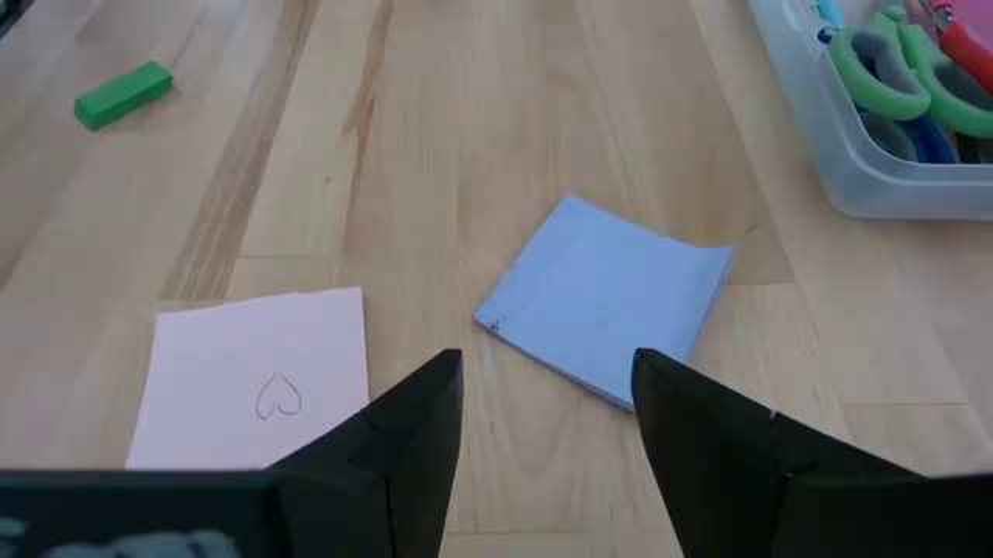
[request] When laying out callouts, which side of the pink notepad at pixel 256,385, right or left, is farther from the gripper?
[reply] left
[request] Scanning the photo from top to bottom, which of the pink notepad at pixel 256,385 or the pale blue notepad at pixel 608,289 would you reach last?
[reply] the pink notepad
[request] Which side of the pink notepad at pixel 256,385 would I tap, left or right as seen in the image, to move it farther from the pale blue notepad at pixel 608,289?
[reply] right
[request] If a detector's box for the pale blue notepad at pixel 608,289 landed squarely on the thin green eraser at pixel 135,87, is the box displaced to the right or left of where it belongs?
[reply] left
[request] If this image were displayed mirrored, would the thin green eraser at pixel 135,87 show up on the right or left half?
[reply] right
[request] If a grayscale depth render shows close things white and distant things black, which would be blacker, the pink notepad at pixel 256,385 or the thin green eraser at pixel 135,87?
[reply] the thin green eraser
